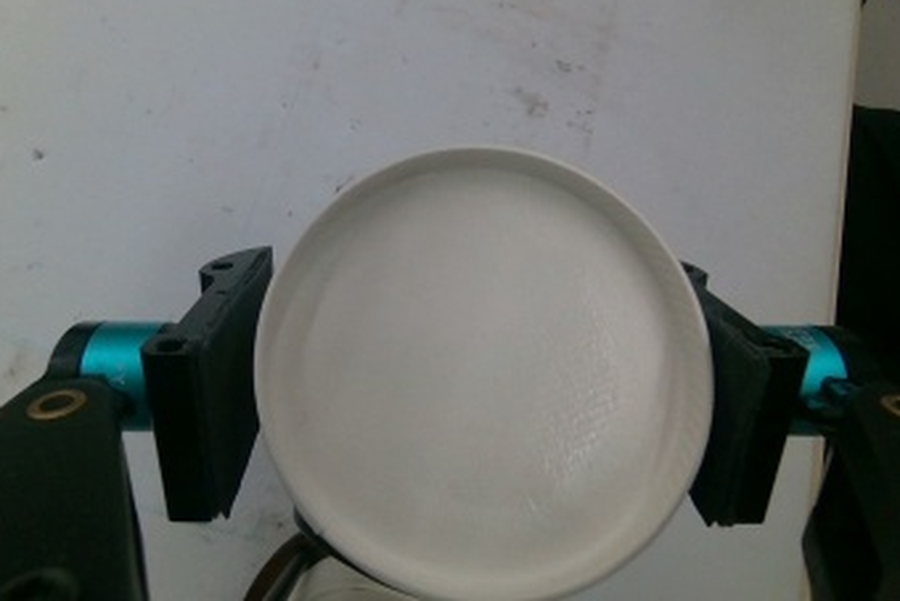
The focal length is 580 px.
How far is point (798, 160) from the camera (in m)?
0.315
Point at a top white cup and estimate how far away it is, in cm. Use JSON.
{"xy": [483, 369], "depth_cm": 8.5}
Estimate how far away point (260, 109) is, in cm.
30.1
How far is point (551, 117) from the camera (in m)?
0.311
